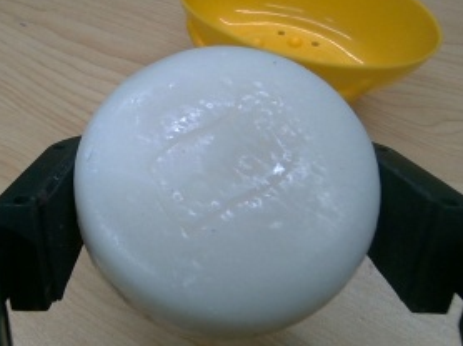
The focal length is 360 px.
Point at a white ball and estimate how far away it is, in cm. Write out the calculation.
Location: (227, 183)
Opposite edges: (75, 192), (378, 192)
Span in the image = 378 - 75 = 303 px
Actual span ≈ 6.2 cm
Distance from the camera = focal length × actual span / span in the image = 360 × 6.2 / 303 = 7.4 cm
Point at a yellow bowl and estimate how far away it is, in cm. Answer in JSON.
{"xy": [302, 9], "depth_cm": 21.0}
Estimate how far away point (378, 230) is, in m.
0.08
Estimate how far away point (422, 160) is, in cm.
18.2
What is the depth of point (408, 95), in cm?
20.5
